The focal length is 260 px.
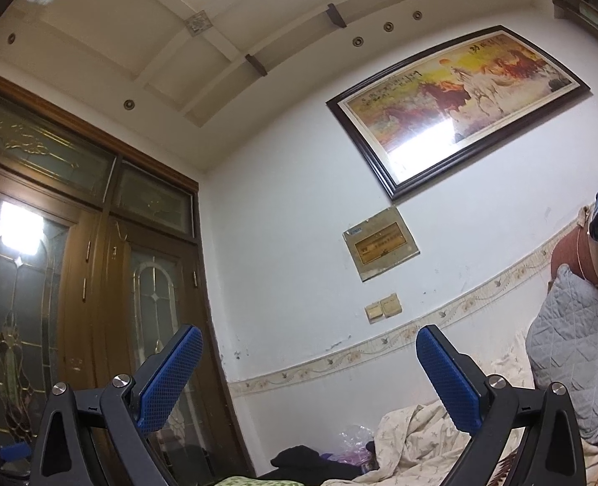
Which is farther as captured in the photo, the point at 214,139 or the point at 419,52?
the point at 214,139

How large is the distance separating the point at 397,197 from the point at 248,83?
1446mm

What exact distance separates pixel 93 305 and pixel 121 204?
0.74 meters

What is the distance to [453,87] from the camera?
1.21 meters

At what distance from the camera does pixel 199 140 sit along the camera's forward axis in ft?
6.57

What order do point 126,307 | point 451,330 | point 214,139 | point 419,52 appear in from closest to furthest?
point 451,330 → point 126,307 → point 419,52 → point 214,139

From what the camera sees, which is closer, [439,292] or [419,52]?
[439,292]

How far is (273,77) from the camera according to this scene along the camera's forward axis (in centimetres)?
171.1

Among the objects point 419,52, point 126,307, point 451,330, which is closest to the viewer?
point 451,330

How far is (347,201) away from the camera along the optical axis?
141.0 cm

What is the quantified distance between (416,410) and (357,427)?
446 millimetres

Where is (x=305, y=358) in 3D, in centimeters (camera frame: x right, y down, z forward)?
(3.0, 60.9, 126.7)

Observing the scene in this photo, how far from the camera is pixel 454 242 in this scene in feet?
3.43

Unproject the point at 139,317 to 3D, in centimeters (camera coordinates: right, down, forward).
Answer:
(-85.9, 38.8, 114.3)

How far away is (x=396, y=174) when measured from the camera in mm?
1288

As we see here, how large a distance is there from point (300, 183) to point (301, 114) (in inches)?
26.15

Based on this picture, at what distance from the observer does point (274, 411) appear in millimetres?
1249

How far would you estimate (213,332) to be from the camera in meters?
1.52

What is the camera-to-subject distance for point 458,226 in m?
1.05

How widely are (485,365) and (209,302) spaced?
1620 millimetres

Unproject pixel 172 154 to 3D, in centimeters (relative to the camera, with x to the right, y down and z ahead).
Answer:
(-112.2, -78.8, 200.1)

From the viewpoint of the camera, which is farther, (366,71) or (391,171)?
(366,71)

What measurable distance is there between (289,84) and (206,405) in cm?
232.0
